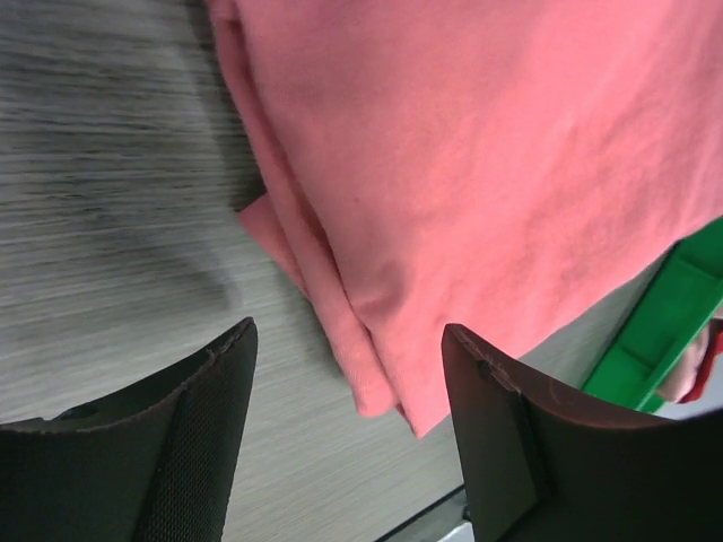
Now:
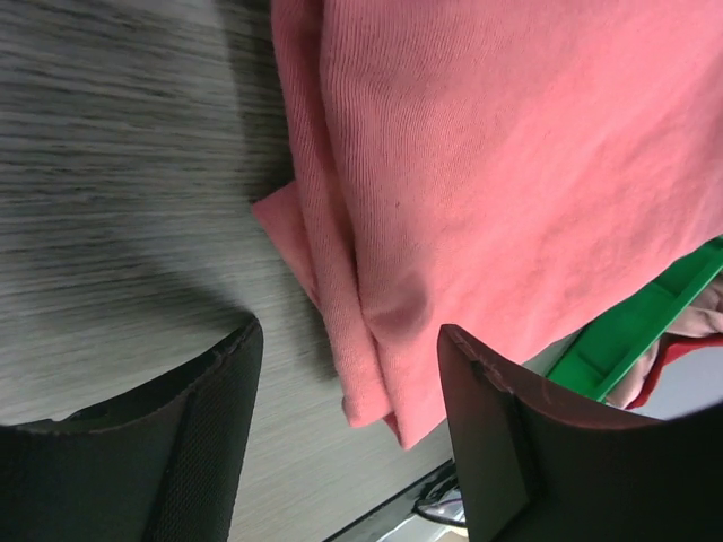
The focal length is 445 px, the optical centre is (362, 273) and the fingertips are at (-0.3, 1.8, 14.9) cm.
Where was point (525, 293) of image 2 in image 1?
[518, 278]
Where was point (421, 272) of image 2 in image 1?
[398, 262]
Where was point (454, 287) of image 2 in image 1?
[439, 276]
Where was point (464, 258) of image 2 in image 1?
[443, 247]
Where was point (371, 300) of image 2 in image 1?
[353, 291]
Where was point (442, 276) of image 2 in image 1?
[422, 265]
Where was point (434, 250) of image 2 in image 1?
[406, 240]
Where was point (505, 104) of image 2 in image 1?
[443, 102]
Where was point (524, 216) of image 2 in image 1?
[502, 204]
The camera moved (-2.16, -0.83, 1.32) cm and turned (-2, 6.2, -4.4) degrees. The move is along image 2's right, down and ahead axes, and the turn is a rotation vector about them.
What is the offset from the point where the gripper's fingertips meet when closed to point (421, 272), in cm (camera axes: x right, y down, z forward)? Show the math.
Same point in image 1: (398, 262)
Lens distortion: small
Corrected for the turn = (398, 262) rotated by (2, -6.2, 4.4) degrees = (351, 247)
Shift in x = 351 − 421 = -70 px
Pixels from centre = 351 − 362 = -11 px
Depth = (focal length × move right − pixels from centre × move ahead) ÷ shift = (445 × (-2.16) − (-11) × 1.32) ÷ (-70) = (-961.2 − (-14.52)) ÷ (-70) = -946.68 ÷ (-70) = 13.5 cm
Right of the camera = (x − centre x) × depth ÷ focal length = (421 − 362) × 13.5 ÷ 445 = 1.8 cm
Down from the camera = (y − centre y) × depth ÷ focal length = (272 − 273) × 13.5 ÷ 445 = 0.0 cm
Offset = (right, down, depth) − fingertips = (1.8, 0.0, 13.5) − (-0.3, 1.8, 14.9) = (2.1, -1.8, -1.4) cm
Between the fingers? no
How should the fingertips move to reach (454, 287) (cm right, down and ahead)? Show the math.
Same point in image 1: (439, 276)
Lens distortion: small
Corrected for the turn = (439, 276) rotated by (2, -6.2, 4.4) degrees = (390, 265)
Shift in x = 390 − 454 = -64 px
Pixels from centre = 390 − 362 = 28 px
Depth = (focal length × move right − pixels from centre × move ahead) ÷ shift = (445 × (-2.16) − 28 × 1.32) ÷ (-64) = (-961.2 − 36.96) ÷ (-64) = -998.16 ÷ (-64) = 15.6 cm
Right of the camera = (x − centre x) × depth ÷ focal length = (454 − 362) × 15.6 ÷ 445 = 3.2 cm
Down from the camera = (y − centre y) × depth ÷ focal length = (287 − 273) × 15.6 ÷ 445 = 0.5 cm
Offset = (right, down, depth) − fingertips = (3.2, 0.5, 15.6) − (-0.3, 1.8, 14.9) = (3.5, -1.3, 0.7) cm
Between the fingers? maybe
